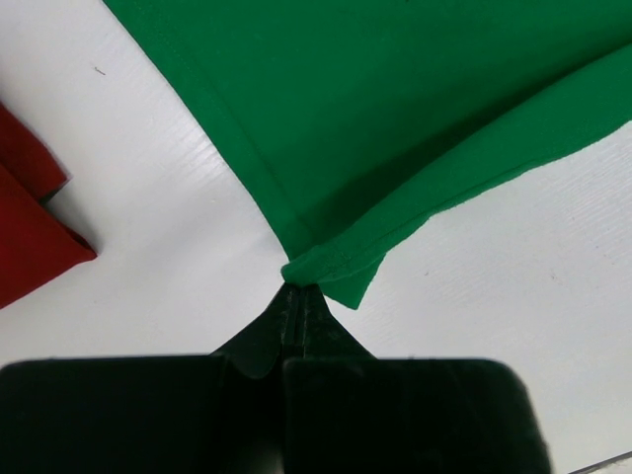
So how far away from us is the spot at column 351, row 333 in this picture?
27.7 centimeters
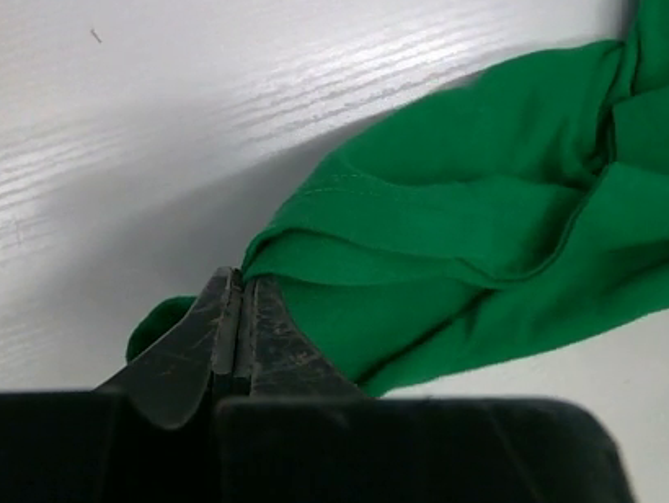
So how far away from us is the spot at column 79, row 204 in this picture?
25.0 centimeters
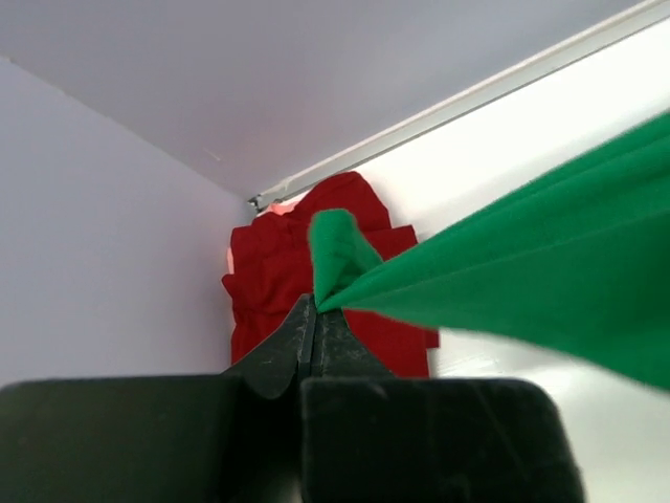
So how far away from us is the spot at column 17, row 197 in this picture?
34.7 centimeters
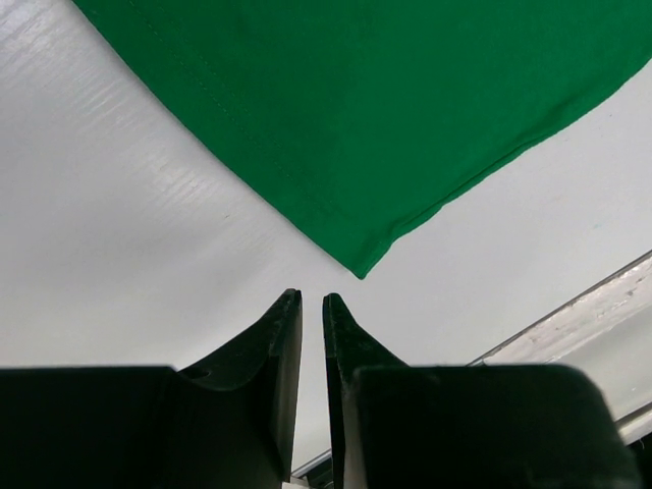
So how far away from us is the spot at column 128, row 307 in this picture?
19.2 centimeters
